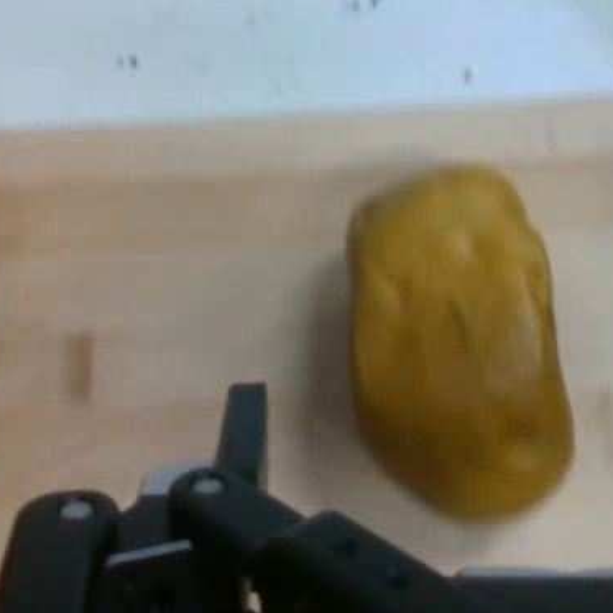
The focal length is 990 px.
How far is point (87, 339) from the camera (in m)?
0.304
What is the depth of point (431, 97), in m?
0.341
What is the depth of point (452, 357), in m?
0.236
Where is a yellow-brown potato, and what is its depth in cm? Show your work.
Pixel: (462, 332)
Edges: (427, 173), (479, 519)
Apparent size = √((479 - 427)² + (519 - 173)²) = 350 px
True size ≈ 8.9 cm
Distance = focal length · true size / apparent size = 990 · 8.9 / 350 = 25.2 cm
